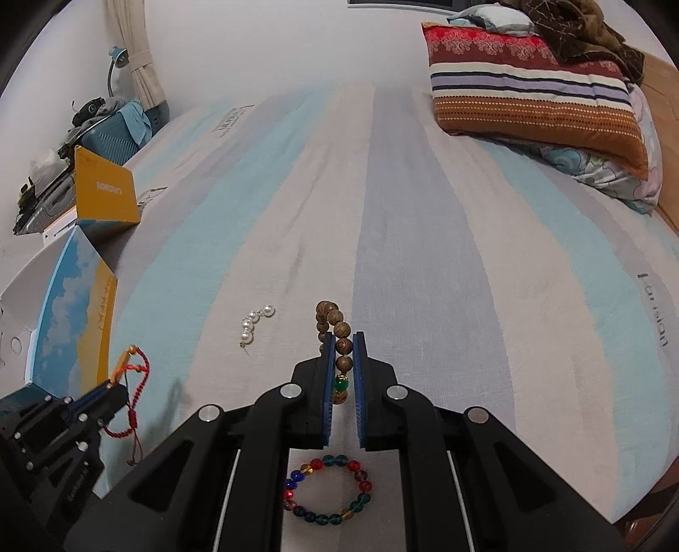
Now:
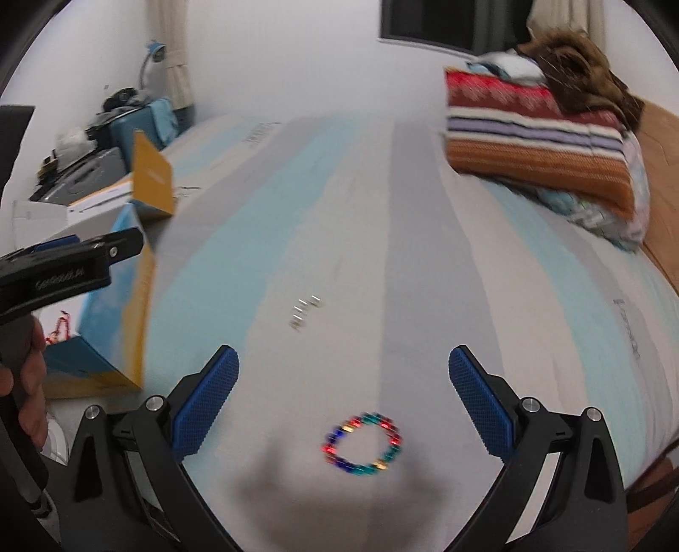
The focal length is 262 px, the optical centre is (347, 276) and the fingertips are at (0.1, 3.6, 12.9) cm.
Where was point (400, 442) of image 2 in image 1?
[370, 489]
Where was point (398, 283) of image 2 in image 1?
[372, 274]
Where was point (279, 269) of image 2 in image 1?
[231, 274]
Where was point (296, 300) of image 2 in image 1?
[247, 313]
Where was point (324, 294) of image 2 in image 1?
[280, 300]
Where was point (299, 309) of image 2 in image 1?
[249, 324]
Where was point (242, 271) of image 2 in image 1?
[192, 281]
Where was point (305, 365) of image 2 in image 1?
[253, 394]
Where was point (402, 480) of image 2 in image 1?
[375, 532]
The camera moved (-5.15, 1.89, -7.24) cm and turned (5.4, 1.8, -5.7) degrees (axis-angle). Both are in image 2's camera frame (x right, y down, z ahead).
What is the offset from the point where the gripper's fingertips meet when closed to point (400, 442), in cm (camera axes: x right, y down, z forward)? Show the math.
Same point in image 1: (370, 489)
Lens distortion: too large to triangulate
Estimated depth ≈ 20.2 cm
Right of the camera ≈ 4.8 cm
Down from the camera ≈ 15.3 cm
Offset = (right, down, depth) − fingertips = (4.8, 15.3, 20.2) − (0.1, 3.6, 12.9) = (4.7, 11.7, 7.3) cm
Between the fingers? no
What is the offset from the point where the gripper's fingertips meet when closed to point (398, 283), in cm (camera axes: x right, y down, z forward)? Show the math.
Same point in image 1: (372, 274)
Lens distortion: small
Without the rotation = (372, 274) rotated by (-5.4, -1.8, 5.7) degrees = (363, 301)
Parallax in x = 363 − 398 = -35 px
Pixels from centre = 363 − 347 = 16 px
Depth = (focal length × move right − pixels from centre × move ahead) ÷ parallax = (262 × (-5.15) − 16 × (-7.24)) ÷ (-35) = (-1349.3 − (-115.84)) ÷ (-35) = -1233.46 ÷ (-35) = 35.2 cm
Right of the camera = (x − centre x) × depth ÷ focal length = (398 − 347) × 35.2 ÷ 262 = 6.9 cm
Down from the camera = (y − centre y) × depth ÷ focal length = (283 − 276) × 35.2 ÷ 262 = 0.9 cm
Offset = (right, down, depth) − fingertips = (6.9, 0.9, 35.2) − (0.1, 3.6, 12.9) = (6.8, -2.7, 22.3) cm
Between the fingers? no
